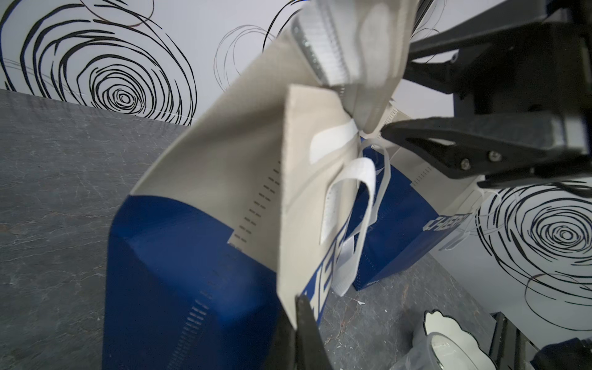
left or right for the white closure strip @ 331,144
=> Right, that's it.
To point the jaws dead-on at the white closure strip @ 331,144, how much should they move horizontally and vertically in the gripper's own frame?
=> You'd move 1.4 cm right and 6.6 cm up.
